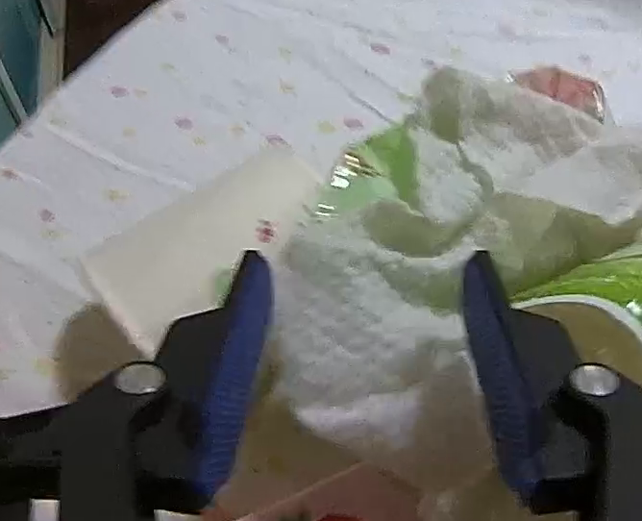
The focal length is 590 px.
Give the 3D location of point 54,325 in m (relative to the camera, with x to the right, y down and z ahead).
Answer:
(-0.113, 0.032, 0.236)

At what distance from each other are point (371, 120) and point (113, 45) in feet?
0.570

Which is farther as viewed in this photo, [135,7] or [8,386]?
[135,7]

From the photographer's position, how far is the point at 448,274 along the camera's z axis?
5.08 inches

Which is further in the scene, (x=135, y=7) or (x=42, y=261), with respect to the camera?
(x=135, y=7)

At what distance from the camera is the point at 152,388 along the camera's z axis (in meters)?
0.082

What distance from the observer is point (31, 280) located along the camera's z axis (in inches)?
9.75

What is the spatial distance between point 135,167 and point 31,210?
5.8 cm

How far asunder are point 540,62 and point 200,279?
0.754ft

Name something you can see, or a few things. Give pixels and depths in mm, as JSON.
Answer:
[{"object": "crumpled white paper towel", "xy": [399, 312], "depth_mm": 128}]

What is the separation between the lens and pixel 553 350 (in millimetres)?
89

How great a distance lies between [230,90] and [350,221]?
0.197 m

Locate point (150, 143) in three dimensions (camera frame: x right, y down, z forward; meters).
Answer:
(-0.087, -0.057, 0.289)

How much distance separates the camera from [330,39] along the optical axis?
322 mm

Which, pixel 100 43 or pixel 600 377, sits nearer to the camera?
pixel 600 377

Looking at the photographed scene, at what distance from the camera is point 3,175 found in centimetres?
28.2

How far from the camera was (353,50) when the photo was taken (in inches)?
12.45

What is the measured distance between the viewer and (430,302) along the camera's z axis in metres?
0.130
